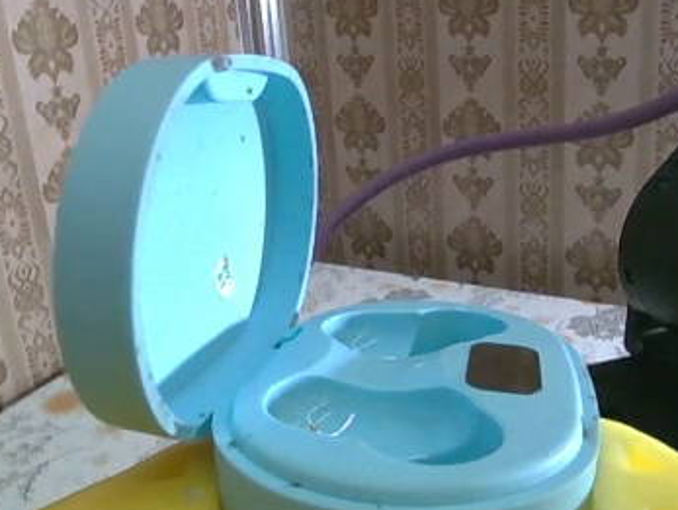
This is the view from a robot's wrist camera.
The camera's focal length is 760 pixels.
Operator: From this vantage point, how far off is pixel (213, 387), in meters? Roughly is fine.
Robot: Roughly 0.09 m
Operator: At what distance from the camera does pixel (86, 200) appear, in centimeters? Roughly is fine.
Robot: Roughly 7 cm
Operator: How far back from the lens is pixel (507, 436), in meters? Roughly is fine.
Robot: Roughly 0.07 m
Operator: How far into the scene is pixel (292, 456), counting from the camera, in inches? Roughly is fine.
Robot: Roughly 3 in
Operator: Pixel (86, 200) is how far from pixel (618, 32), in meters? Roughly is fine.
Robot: Roughly 0.74 m
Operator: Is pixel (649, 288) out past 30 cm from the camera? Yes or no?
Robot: No
